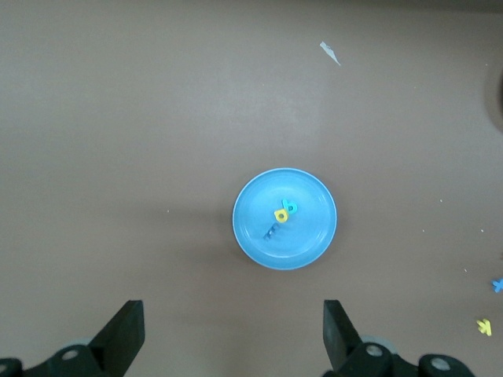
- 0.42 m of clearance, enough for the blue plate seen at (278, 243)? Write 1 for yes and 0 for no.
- 1
